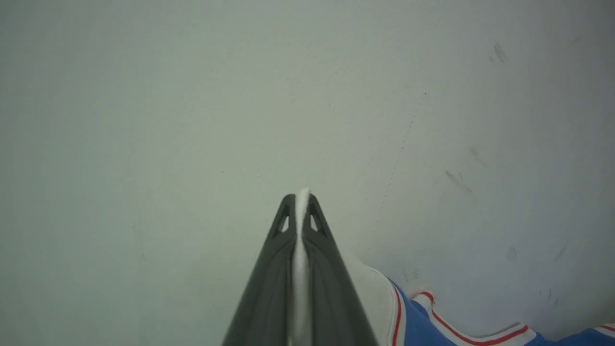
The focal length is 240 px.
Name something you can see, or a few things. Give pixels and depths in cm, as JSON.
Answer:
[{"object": "desk", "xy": [144, 119], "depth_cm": 15.9}]

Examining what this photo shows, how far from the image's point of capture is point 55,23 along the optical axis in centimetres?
13.7

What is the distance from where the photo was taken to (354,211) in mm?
183

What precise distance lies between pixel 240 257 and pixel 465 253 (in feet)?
0.601

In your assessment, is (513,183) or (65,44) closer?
(65,44)

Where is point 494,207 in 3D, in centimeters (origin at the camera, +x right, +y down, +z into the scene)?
(15.0, 3.3, 18.4)

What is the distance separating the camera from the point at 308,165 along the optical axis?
0.176 meters

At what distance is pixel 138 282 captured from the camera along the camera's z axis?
19.3 cm

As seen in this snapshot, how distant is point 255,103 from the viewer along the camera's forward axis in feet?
0.543

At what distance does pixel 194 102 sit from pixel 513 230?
264 millimetres

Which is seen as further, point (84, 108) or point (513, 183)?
point (513, 183)

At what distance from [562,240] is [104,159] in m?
0.371

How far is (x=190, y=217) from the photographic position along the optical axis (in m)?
0.180

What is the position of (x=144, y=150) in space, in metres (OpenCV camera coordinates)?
(-0.113, -0.011, 0.165)

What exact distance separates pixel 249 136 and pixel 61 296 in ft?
0.733

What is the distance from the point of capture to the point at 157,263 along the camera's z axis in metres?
0.189

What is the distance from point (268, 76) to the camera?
0.165 m
